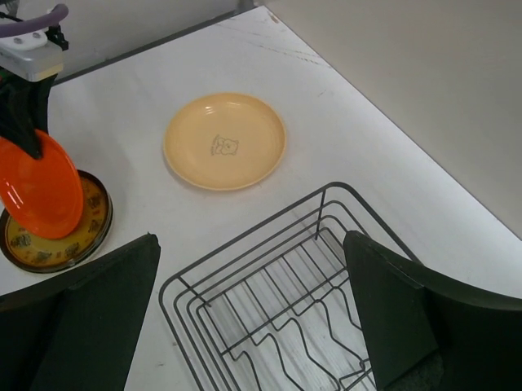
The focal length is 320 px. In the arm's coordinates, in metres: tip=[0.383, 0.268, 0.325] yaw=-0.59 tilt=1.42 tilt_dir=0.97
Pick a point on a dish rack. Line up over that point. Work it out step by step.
Dish rack: pixel (262, 317)
Going straight down, the gripper lands at: (249, 336)
Offset right in the image ≈ 0.017 m
Offset up in the image ≈ 0.023 m
Image right, in the arm's axes = (cos(yaw), sin(yaw)) = (cos(-0.59), sin(-0.59)) = (0.831, -0.556)
Image up, in the arm's axes = (-sin(yaw), cos(yaw)) = (0.556, 0.831)
Move = offset right × image right + offset up × image up = 0.017 × (0.831, -0.556) + 0.023 × (0.556, 0.831) = (0.027, 0.010) m
New position = tip + move = (0.383, 0.268) + (0.027, 0.010) = (0.410, 0.278) m
Distance to move = √(0.027² + 0.010²) = 0.029 m
Lined up already (within 0.02 m)? 0.029 ≥ 0.02, so no
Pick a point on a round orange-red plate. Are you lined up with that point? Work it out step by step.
Round orange-red plate: pixel (41, 191)
Going straight down, the gripper lands at: (249, 336)
Offset right in the image ≈ -0.284 m
Offset up in the image ≈ 0.174 m
Image right, in the arm's axes = (cos(yaw), sin(yaw)) = (cos(-0.59), sin(-0.59)) = (0.831, -0.556)
Image up, in the arm's axes = (-sin(yaw), cos(yaw)) = (0.556, 0.831)
Move = offset right × image right + offset up × image up = -0.284 × (0.831, -0.556) + 0.174 × (0.556, 0.831) = (-0.139, 0.302) m
New position = tip + move = (0.383, 0.268) + (-0.139, 0.302) = (0.244, 0.570) m
Distance to move = √((-0.139)² + 0.302²) = 0.332 m
Lined up (within 0.02 m)? 0.332 ≥ 0.02, so no
